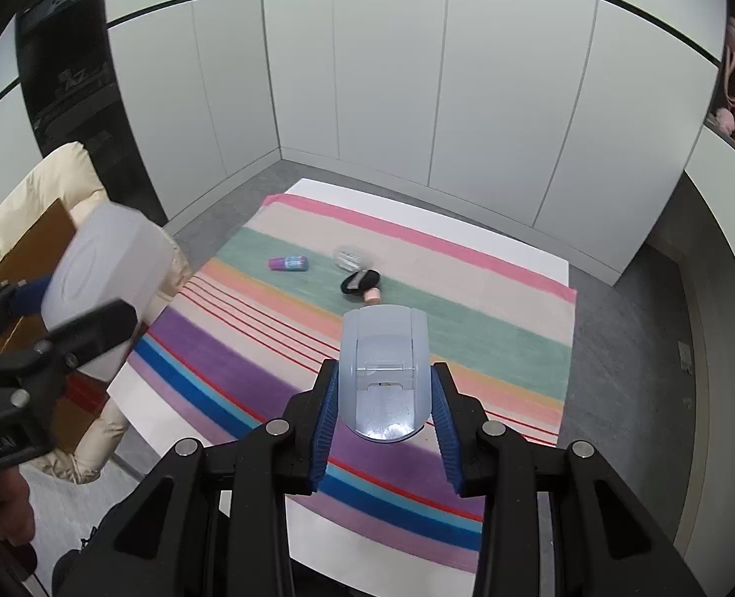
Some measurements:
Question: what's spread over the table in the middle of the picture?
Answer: It's a cloth with multicolored stripes.

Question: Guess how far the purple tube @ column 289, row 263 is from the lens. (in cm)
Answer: 42.2 cm

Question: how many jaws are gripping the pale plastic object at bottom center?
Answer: Two jaws

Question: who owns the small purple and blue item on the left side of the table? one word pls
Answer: Unknown

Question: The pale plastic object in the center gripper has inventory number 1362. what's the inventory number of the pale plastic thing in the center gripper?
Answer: It's 1362

